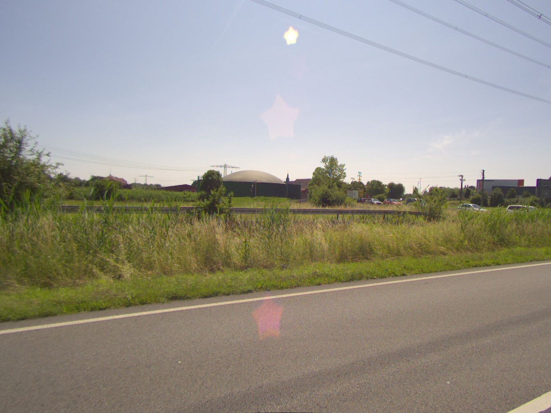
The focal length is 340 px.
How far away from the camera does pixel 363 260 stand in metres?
8.65

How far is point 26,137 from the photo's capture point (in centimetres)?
1320

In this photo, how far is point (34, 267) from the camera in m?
6.42

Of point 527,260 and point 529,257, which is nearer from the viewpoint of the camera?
point 527,260

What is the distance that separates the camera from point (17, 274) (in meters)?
6.31

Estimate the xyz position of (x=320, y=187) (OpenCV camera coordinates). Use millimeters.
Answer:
(7826, -3185, 58313)

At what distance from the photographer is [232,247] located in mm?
9379

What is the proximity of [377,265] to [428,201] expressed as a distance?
1908 centimetres

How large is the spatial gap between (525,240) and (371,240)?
8.42 m

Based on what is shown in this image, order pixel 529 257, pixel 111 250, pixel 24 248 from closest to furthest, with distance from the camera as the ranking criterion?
pixel 24 248, pixel 111 250, pixel 529 257

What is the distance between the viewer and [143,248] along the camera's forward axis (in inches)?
338

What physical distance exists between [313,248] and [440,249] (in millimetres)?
5127

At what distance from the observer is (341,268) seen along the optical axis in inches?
298

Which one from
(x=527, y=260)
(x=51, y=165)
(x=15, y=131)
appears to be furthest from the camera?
(x=51, y=165)

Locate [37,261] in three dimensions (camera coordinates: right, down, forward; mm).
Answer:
(-4437, 994, 6506)

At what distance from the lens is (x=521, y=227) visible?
15.4m

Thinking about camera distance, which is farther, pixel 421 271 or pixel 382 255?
pixel 382 255

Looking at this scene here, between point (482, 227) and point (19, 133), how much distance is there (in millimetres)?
19033

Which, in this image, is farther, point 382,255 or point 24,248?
point 382,255

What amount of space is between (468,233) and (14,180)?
1750 cm

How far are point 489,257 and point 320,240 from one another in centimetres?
498

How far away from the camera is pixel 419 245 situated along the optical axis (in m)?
11.4

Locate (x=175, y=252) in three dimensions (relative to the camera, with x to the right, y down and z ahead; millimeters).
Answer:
(-2308, 1031, 7924)
